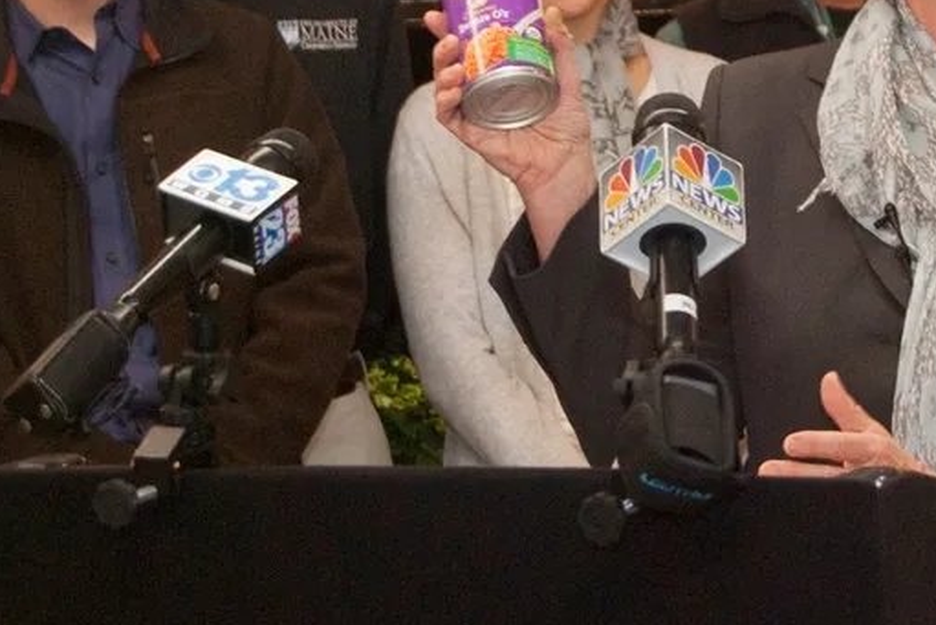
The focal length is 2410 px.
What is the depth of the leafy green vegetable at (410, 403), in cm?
463.3
